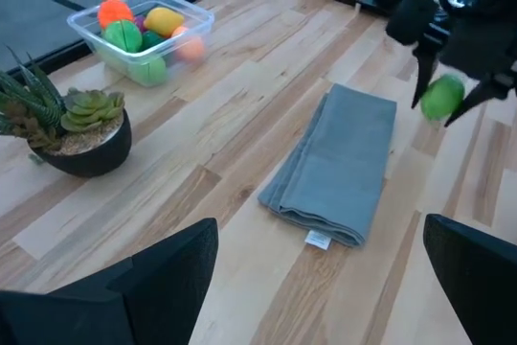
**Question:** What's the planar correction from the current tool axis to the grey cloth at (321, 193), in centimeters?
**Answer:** Right by 2.3 centimetres; down by 8.5 centimetres.

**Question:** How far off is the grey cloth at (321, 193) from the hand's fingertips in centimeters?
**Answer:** About 24.8 centimetres.

